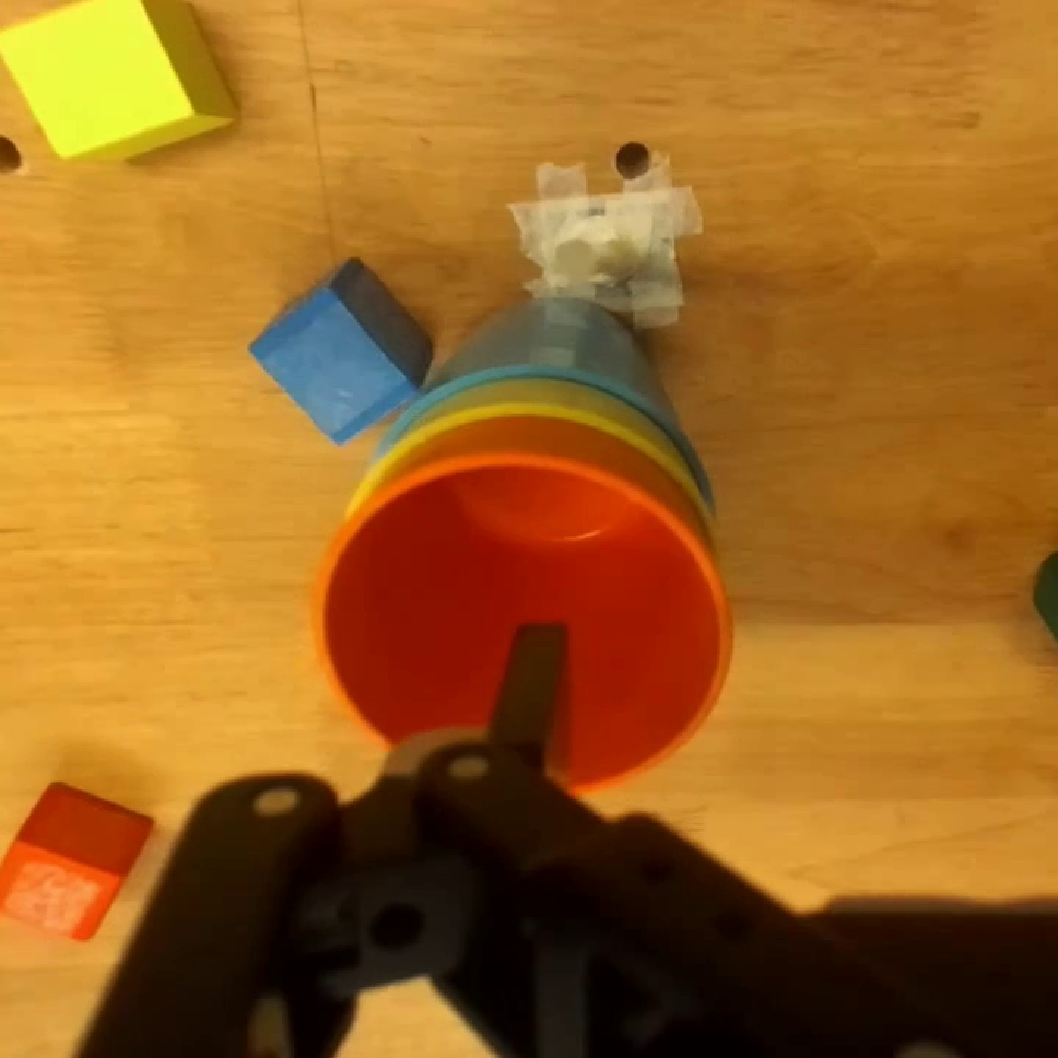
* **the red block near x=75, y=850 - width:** 0.035 m
